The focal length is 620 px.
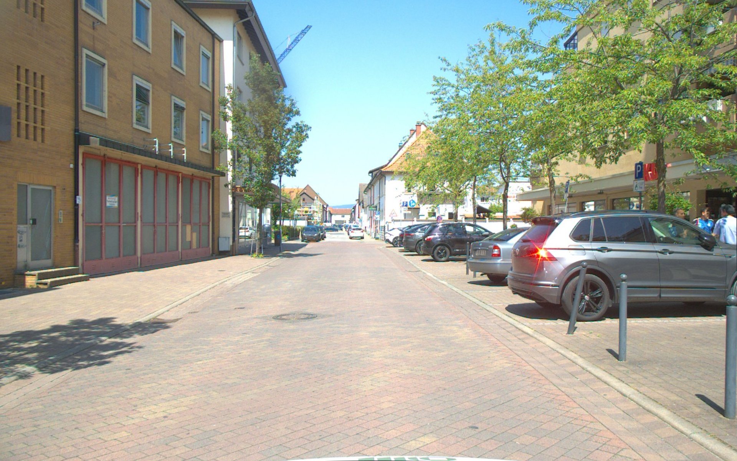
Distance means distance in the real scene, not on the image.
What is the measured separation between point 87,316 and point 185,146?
51.6 feet

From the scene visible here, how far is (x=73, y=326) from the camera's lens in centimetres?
1001

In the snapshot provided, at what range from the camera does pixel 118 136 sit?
20.0 metres

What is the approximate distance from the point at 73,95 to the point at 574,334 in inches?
594

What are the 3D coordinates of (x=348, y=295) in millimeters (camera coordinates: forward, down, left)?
(13936, 1464, 579)

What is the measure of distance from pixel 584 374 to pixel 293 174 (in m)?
25.9

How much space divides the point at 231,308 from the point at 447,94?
62.6 ft

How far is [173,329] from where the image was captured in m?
10.0

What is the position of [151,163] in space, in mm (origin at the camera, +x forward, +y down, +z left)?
(22381, -2164, 8074)

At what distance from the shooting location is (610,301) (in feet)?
31.1

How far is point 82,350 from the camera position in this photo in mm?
8158

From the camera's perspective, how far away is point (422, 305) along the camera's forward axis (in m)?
12.3

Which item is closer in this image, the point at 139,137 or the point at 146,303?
the point at 146,303

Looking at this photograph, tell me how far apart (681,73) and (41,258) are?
53.8ft

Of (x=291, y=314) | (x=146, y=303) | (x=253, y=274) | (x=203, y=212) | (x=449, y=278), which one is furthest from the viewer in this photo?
(x=203, y=212)

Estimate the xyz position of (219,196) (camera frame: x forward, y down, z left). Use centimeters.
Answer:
(3045, -141, 760)

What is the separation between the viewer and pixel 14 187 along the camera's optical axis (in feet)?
48.5

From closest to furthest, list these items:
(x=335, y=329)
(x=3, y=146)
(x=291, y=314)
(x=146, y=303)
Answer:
(x=335, y=329) < (x=291, y=314) < (x=146, y=303) < (x=3, y=146)

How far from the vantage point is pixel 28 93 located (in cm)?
1541

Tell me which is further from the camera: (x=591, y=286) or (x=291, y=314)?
(x=291, y=314)

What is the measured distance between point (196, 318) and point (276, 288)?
4.63m

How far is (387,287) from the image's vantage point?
1586 cm

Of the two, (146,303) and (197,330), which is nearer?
(197,330)
